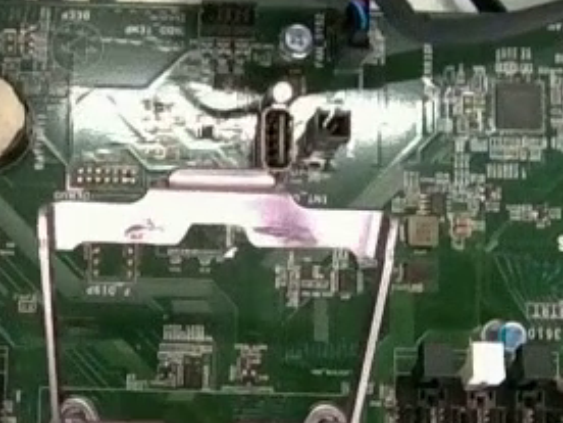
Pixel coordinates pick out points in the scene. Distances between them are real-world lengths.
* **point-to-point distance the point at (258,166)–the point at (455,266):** 5.1 centimeters.
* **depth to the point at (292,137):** 17.7 centimeters.
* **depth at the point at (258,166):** 17.8 centimeters.
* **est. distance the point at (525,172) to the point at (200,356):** 8.6 centimeters.
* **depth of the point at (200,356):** 17.8 centimeters.
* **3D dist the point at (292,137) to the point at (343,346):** 4.7 centimeters.
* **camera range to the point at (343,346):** 18.3 centimeters.
